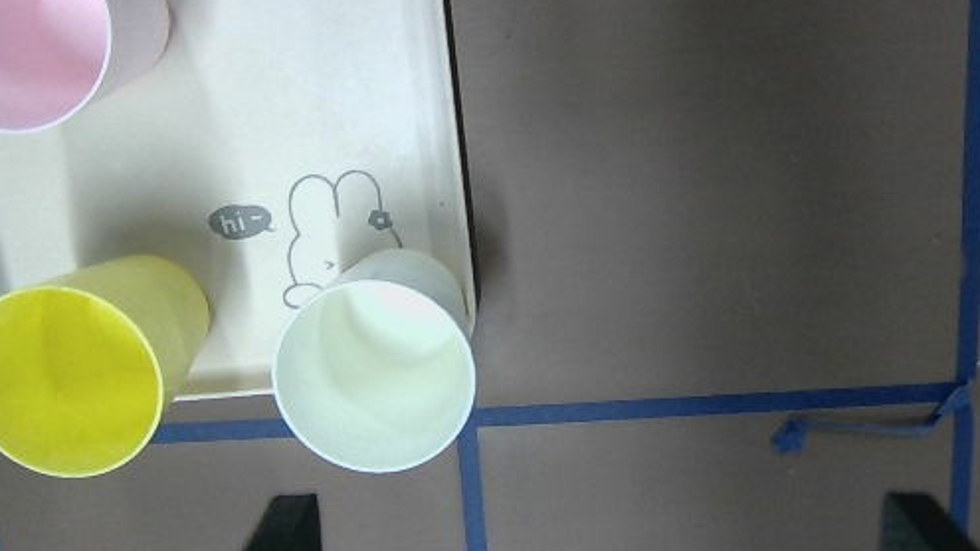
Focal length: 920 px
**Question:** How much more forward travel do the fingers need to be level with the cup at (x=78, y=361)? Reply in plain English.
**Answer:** Ignoring sideways offset, the cup at (x=78, y=361) is ahead of the fingertips along the approach axis by 23.1 cm.

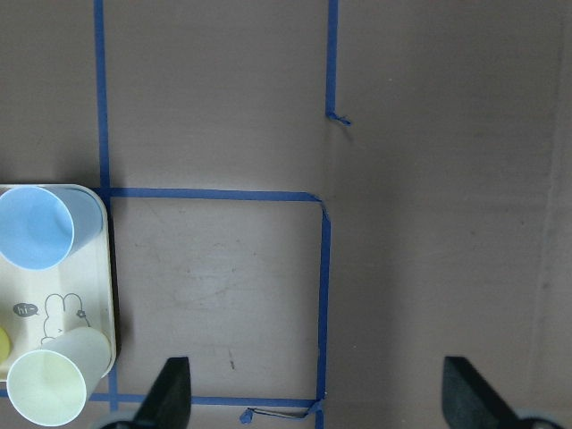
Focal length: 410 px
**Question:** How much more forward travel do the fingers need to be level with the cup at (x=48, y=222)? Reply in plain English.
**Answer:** Ignoring sideways offset, the cup at (x=48, y=222) is ahead of the fingertips along the approach axis by 28.2 cm.

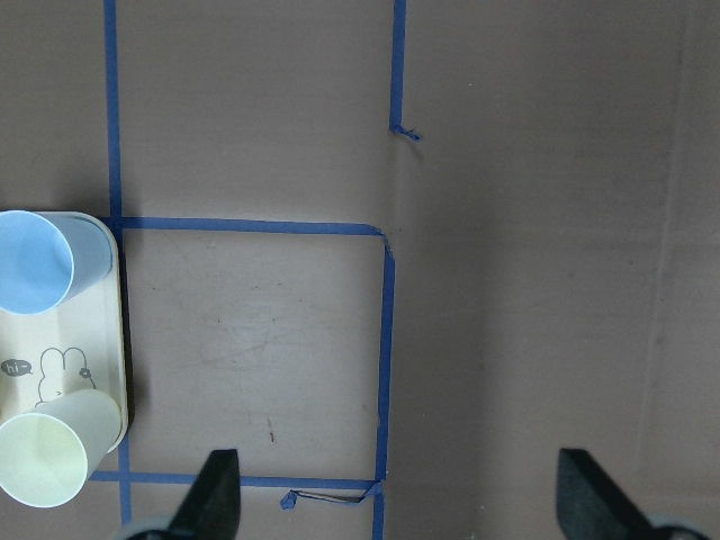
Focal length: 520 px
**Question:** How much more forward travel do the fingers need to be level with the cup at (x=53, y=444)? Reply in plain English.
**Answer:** Ignoring sideways offset, the cup at (x=53, y=444) is ahead of the fingertips along the approach axis by 28.4 cm.

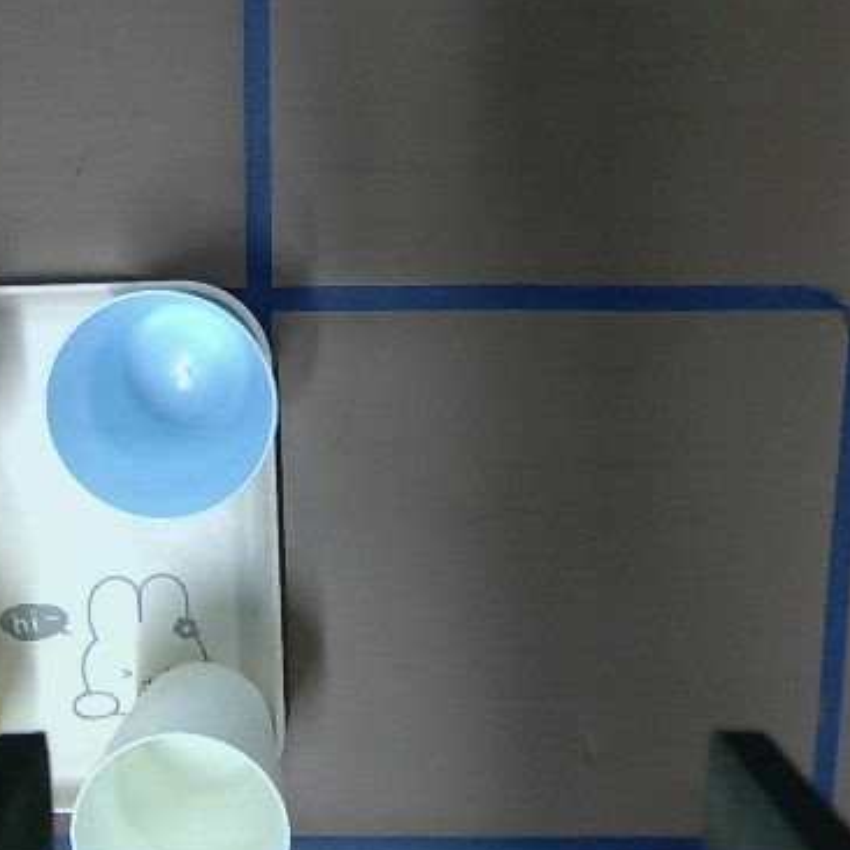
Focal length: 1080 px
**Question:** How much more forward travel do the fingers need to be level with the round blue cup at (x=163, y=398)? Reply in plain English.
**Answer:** Ignoring sideways offset, the round blue cup at (x=163, y=398) is ahead of the fingertips along the approach axis by 27.6 cm.

